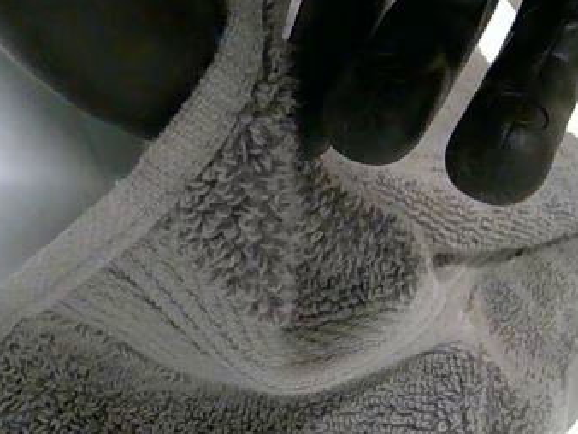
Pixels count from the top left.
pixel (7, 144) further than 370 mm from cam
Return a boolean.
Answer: False
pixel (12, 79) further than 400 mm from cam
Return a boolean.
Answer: False
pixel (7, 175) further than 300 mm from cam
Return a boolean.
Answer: False
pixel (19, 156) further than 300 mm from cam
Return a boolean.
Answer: False
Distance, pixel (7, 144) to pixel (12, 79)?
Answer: My estimate is 2.2 cm.
